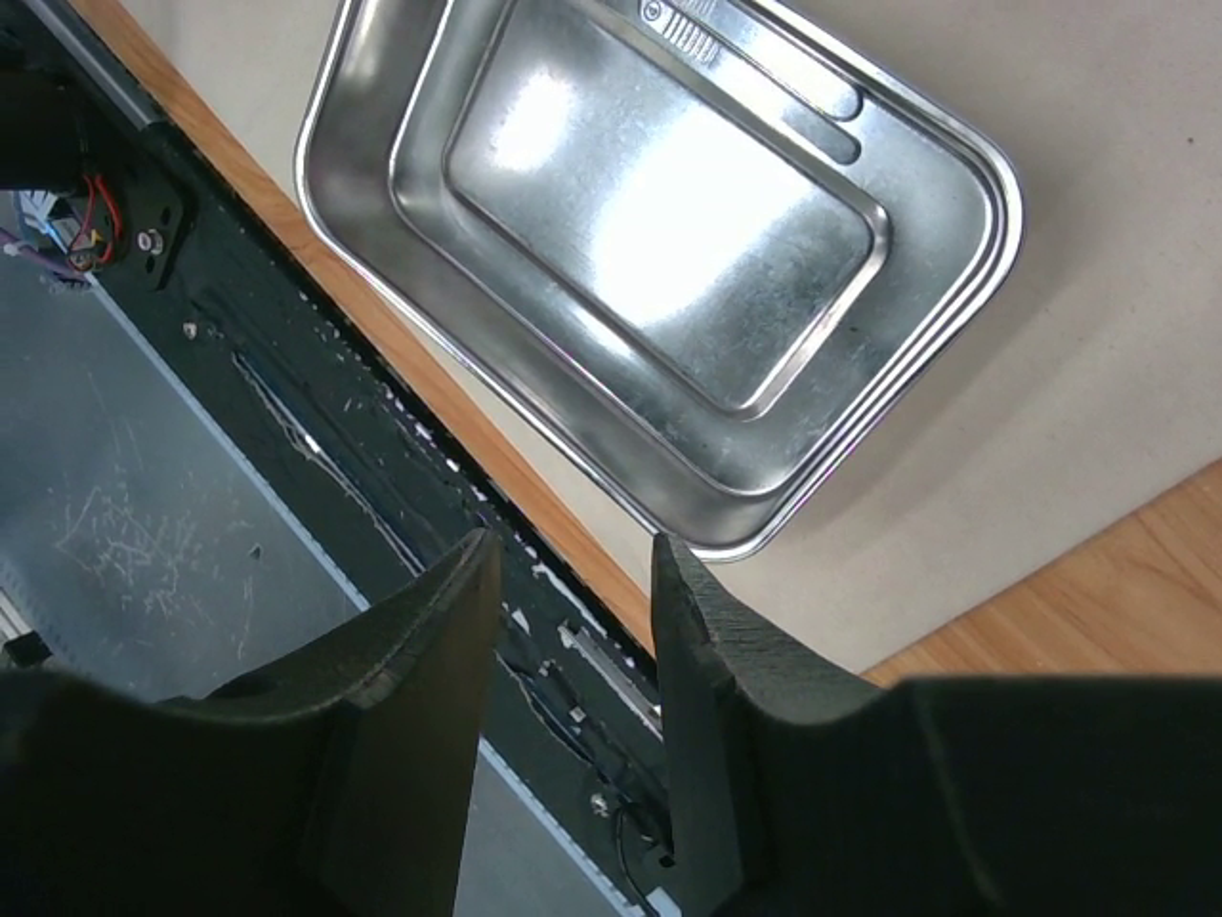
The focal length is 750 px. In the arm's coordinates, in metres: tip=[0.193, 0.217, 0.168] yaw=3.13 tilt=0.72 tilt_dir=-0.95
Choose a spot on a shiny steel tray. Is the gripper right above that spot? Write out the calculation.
Shiny steel tray: at (684, 228)
Where the gripper would land: (775, 399)
Gap right in the picture ≈ -0.038 m
Gap up in the picture ≈ 0.061 m
Picture right, in the arm's axes = (cos(yaw), sin(yaw)) = (cos(3.13), sin(3.13)) = (-1.000, 0.012)
Picture up, in the arm's axes = (-sin(yaw), cos(yaw)) = (-0.012, -1.000)
Move = gap right * picture right + gap up * picture up = -0.038 * (-1.000, 0.012) + 0.061 * (-0.012, -1.000) = (0.037, -0.061) m
New position = tip + move = (0.193, 0.217) + (0.037, -0.061) = (0.230, 0.156) m
Distance to move = sqrt(0.037^2 + (-0.061)^2) = 0.071 m
Lined up (within 0.02 m)? 0.071 >= 0.02, so no
